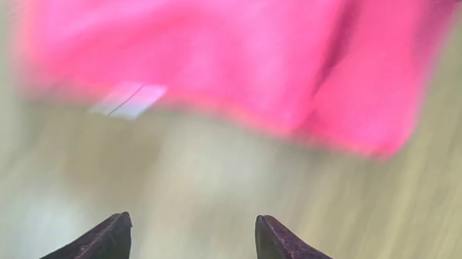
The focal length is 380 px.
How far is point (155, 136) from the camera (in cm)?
21.8
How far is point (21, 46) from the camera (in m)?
0.189
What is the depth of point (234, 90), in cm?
22.1
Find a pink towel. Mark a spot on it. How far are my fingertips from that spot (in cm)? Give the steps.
Where the fingertips would meet: at (192, 221), depth: about 14.9 cm
Pink towel: at (292, 38), depth: about 22.2 cm
Ahead = object depth - fingertip depth = 22.2 - 14.9 = 7.3 cm
Right of the fingertips: about 5.6 cm
Down from the fingertips: about -9.9 cm
Distance = sqrt(ahead^2 + right^2 + down^2) = sqrt(7.3^2 + 5.6^2 + (-9.9)^2) = 13.5 cm
